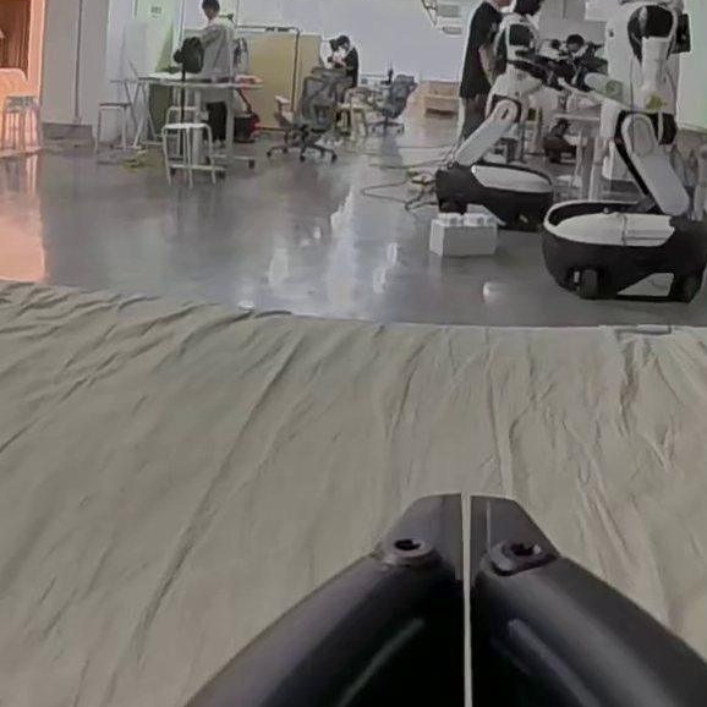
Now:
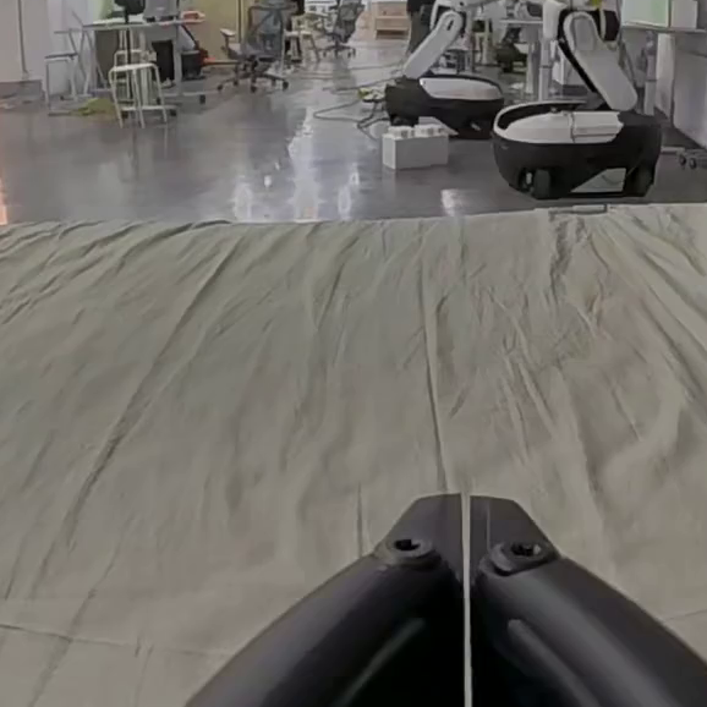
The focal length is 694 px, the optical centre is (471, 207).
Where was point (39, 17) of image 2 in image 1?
[96, 64]
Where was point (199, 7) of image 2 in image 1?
[255, 72]
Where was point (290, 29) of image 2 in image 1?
[342, 102]
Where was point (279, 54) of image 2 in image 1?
[330, 126]
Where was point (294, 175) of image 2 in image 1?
[333, 250]
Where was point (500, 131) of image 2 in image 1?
[551, 227]
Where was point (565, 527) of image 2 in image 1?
hidden
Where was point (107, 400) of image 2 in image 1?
[173, 504]
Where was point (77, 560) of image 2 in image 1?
[149, 681]
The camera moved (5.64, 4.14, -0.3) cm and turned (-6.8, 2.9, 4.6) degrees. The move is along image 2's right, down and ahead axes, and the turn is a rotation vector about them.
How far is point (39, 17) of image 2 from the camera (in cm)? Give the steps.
In image 1: (96, 64)
Lens distortion: too large to triangulate
Depth ≈ 583.7 cm
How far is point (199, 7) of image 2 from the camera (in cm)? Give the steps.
In image 1: (255, 72)
Lens distortion: too large to triangulate
Depth ≈ 634.5 cm
